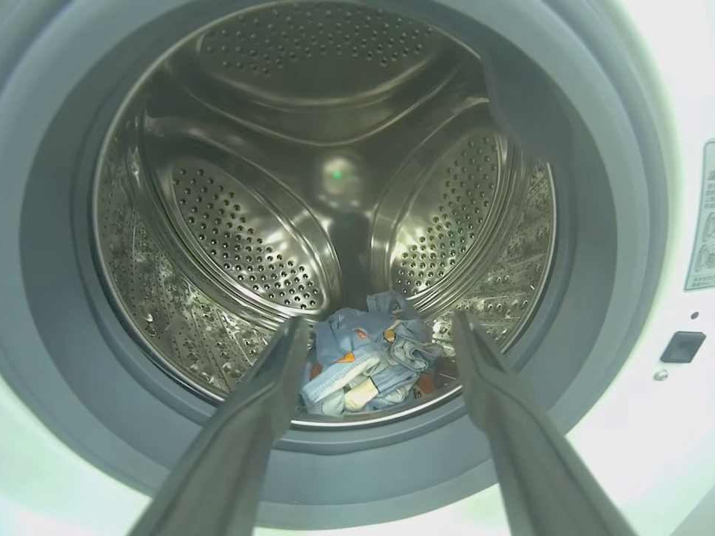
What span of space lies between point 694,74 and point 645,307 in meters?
0.12

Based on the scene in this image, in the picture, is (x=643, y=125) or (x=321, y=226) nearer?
(x=643, y=125)

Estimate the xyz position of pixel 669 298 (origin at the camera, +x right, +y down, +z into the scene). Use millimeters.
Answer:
(167, 17, 178)

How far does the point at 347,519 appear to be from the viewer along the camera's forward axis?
251 millimetres

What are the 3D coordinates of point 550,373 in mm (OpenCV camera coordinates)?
(121, 67, 219)

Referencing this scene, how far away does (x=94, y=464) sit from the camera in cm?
20.4

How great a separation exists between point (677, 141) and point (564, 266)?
8.8 cm

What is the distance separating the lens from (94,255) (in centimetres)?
21.0

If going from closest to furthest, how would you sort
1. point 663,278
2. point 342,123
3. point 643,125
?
point 643,125, point 663,278, point 342,123

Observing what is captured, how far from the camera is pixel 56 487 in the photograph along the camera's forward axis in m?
0.21

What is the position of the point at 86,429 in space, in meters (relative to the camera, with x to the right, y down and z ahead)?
(-0.137, 0.082, 0.194)

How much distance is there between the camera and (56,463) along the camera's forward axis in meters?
0.20

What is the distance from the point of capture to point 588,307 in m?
0.19

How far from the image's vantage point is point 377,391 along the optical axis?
0.35m

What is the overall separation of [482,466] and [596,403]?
0.280 feet

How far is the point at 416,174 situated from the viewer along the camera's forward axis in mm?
470

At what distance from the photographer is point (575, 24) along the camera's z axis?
114 millimetres

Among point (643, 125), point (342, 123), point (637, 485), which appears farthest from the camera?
point (342, 123)

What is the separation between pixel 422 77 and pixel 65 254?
36.3 cm

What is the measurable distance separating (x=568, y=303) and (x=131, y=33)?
238 millimetres

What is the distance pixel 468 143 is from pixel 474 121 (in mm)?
28

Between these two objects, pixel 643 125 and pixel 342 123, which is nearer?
pixel 643 125
